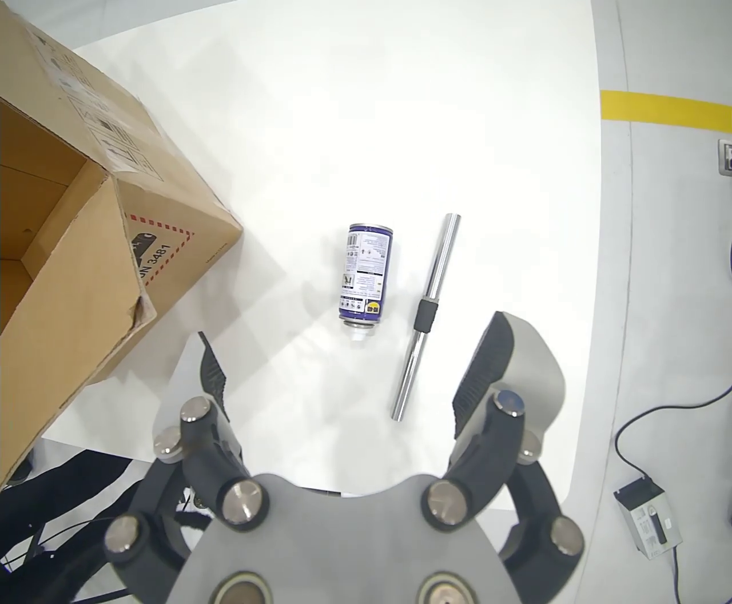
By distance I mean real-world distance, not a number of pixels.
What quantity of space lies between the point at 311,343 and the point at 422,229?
17.9 cm

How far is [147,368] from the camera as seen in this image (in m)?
0.354

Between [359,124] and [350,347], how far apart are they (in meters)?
0.250

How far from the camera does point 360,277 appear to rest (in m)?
0.264

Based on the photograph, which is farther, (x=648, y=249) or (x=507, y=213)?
(x=648, y=249)

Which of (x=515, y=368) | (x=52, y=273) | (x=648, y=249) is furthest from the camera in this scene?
(x=648, y=249)

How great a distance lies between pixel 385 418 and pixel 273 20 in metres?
0.485

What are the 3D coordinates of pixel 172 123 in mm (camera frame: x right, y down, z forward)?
(-232, -221, 328)

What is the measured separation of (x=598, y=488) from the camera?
0.831 m

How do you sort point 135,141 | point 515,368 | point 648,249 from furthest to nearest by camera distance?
point 648,249 > point 135,141 > point 515,368

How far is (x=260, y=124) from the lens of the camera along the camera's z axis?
313 millimetres

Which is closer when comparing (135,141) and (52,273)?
(52,273)

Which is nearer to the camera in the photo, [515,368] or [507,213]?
[515,368]

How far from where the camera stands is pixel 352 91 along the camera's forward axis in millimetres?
296

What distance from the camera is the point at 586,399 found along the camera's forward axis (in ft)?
2.722

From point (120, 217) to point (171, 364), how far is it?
0.864ft

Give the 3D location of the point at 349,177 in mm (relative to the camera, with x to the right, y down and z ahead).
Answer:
(-11, -135, 303)

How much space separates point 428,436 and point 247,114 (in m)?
0.425

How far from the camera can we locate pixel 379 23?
286 millimetres

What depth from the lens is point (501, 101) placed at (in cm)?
27.5

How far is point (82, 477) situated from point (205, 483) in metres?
1.119

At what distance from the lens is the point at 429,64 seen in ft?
0.927

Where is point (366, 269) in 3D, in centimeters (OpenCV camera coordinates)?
(0.7, -2.8, 26.3)
